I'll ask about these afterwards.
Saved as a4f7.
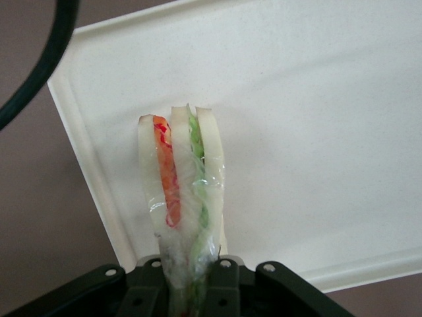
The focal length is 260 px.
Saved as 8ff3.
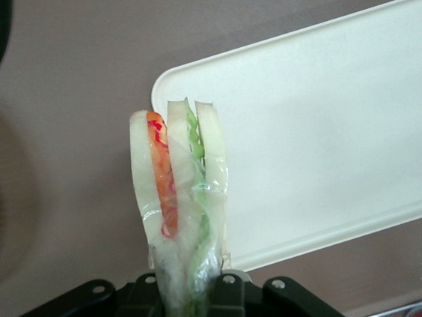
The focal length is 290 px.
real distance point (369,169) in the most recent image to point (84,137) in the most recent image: 34.8 cm
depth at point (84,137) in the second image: 33.9 cm
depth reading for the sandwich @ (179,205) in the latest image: 13.7 cm
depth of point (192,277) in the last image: 11.7 cm
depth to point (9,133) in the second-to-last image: 21.0 cm
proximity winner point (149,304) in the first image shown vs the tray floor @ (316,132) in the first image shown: point (149,304) in the first image shown
